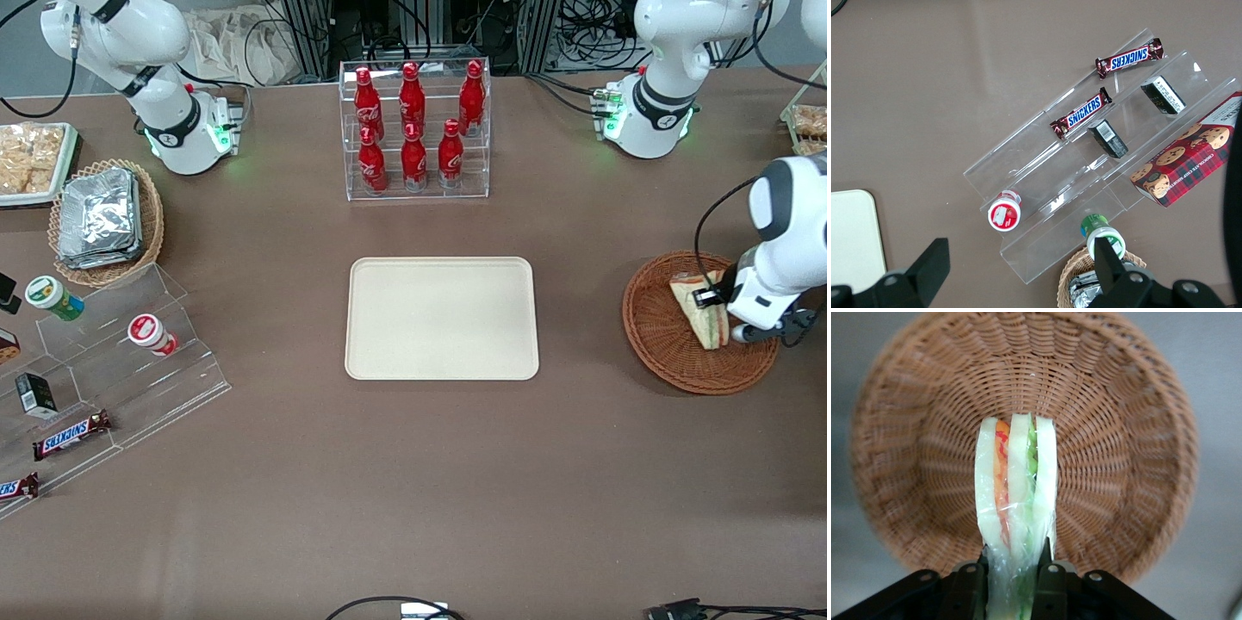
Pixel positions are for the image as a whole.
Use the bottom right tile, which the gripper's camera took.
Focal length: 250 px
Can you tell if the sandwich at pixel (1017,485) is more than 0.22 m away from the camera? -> No
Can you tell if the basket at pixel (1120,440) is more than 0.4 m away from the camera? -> No
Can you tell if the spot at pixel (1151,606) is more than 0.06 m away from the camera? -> Yes
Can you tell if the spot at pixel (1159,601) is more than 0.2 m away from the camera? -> Yes
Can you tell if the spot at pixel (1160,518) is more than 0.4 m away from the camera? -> No
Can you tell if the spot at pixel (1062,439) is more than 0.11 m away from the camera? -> Yes
